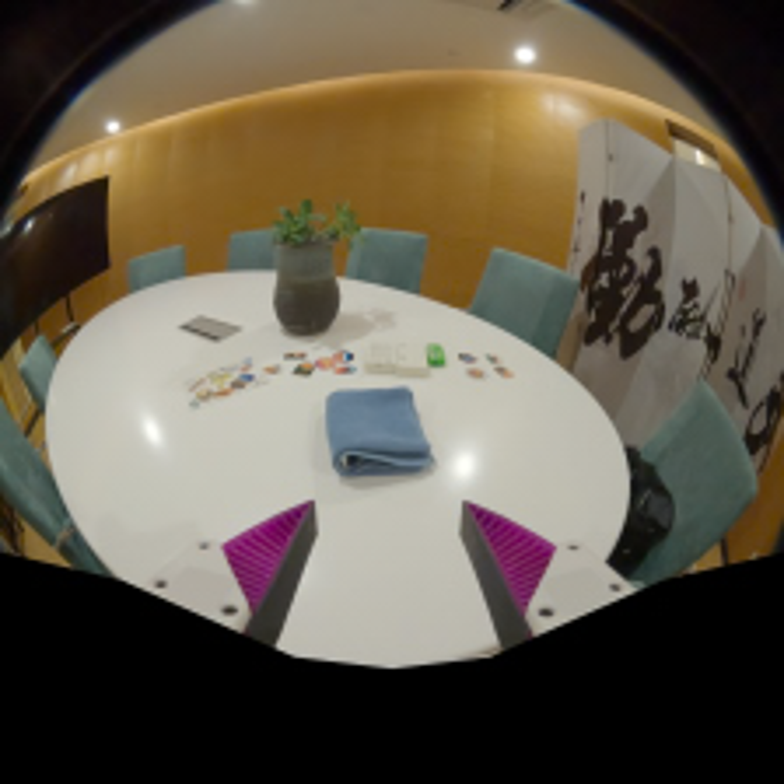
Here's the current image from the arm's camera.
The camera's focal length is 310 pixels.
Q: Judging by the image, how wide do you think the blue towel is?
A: Roughly 16.2 centimeters
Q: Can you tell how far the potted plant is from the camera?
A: Roughly 79.4 centimeters
